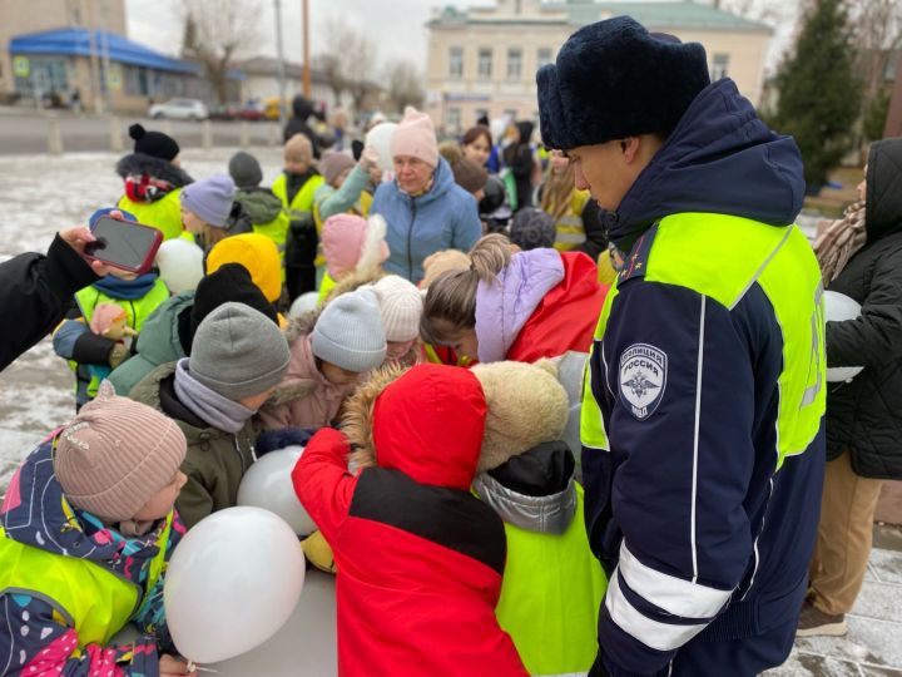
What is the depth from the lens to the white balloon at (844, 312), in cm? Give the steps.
Edges: (842, 293), (845, 382)
Real size across the view ≈ 31.7 cm
Size in the image = √((845 − 842)² + (382 − 293)²) = 89 px
Focal length ≈ 640 px
Depth = focal length × real size ÷ size in the image = 640 × 31.7 ÷ 89 = 228.0 cm
